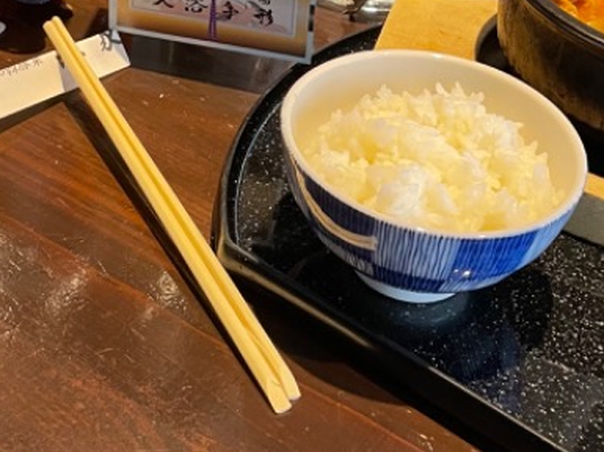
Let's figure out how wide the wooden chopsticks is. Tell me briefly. That'd be about 1.0 cm.
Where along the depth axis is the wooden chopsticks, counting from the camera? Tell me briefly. Approximately 63.1 cm.
